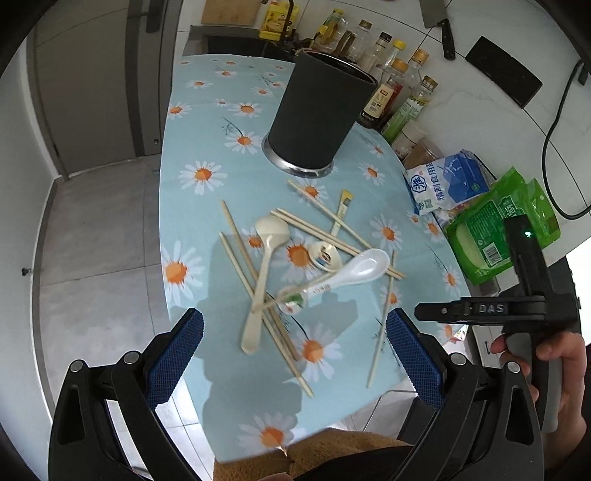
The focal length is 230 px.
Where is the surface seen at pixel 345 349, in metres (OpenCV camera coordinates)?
(0.052, 0.108, 0.222)

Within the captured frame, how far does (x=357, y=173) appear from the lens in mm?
371

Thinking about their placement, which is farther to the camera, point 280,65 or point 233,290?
point 280,65

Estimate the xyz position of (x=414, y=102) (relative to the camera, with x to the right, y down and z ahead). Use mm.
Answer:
(262, -322, 384)

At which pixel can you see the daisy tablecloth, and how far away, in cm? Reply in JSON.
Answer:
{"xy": [199, 122], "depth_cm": 31.1}

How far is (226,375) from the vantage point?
175 millimetres

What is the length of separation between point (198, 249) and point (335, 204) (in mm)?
194

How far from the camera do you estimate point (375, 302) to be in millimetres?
263

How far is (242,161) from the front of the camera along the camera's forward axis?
297mm

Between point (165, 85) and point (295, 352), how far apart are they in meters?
1.365

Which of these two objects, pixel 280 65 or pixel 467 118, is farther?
pixel 280 65

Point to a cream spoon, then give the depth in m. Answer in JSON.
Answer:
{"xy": [264, 274], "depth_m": 0.225}

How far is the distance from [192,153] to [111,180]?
4.499 feet

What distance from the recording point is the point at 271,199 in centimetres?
28.2

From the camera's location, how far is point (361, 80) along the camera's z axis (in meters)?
0.196

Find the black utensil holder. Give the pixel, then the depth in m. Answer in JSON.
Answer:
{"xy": [319, 115], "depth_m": 0.240}

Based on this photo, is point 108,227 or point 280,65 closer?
point 280,65

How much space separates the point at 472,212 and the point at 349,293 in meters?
0.315

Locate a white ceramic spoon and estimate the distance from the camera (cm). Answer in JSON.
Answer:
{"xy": [347, 276], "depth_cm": 25.8}

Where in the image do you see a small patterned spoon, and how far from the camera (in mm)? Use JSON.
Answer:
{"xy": [324, 255], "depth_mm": 267}

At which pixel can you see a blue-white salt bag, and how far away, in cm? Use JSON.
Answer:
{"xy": [446, 185], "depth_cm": 36.7}

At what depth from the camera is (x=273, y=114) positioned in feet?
1.252

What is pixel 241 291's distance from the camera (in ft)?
0.713
